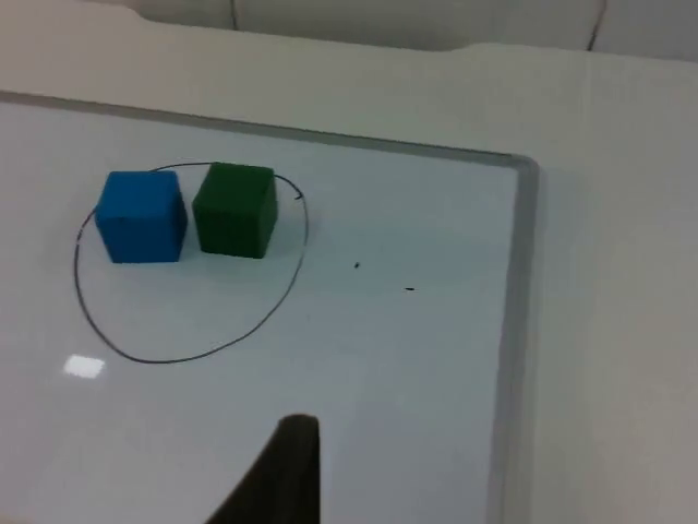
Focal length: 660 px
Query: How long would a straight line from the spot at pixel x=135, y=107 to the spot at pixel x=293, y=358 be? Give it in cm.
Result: 33.3 cm.
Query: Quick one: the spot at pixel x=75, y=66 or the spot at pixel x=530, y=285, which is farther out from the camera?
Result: The spot at pixel x=75, y=66.
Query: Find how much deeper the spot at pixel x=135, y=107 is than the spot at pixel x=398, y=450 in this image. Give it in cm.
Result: 23.6 cm.
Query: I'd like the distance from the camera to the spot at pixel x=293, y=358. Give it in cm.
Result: 44.5 cm.
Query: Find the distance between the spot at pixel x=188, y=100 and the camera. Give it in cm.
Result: 64.9 cm.
